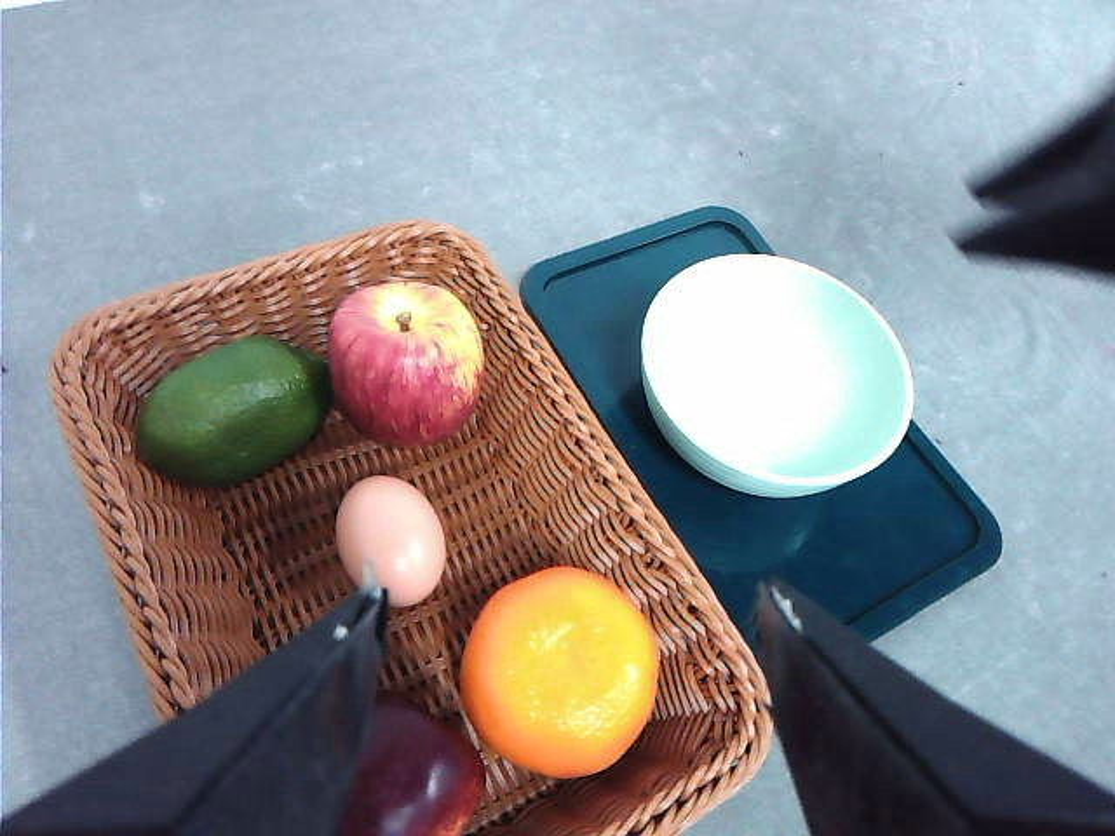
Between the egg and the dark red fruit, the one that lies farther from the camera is the egg.
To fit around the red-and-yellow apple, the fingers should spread 0.068 m.
